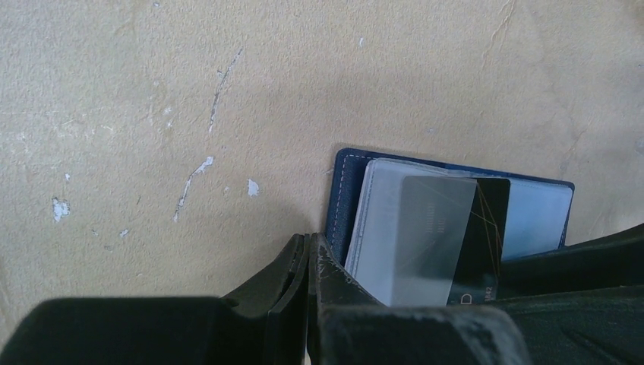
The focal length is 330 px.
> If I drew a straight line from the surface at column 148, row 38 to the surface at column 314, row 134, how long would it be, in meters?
0.074 metres.
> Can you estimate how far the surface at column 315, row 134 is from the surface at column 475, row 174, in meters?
0.086 metres.
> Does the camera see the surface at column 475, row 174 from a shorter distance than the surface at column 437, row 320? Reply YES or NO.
NO.
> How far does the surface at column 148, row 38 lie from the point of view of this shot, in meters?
0.120 metres.
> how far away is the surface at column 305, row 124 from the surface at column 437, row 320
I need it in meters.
0.121 metres.
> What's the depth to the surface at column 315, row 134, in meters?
0.146 metres.
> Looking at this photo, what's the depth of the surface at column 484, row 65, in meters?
0.169 metres.
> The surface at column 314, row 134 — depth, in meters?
0.146 metres.
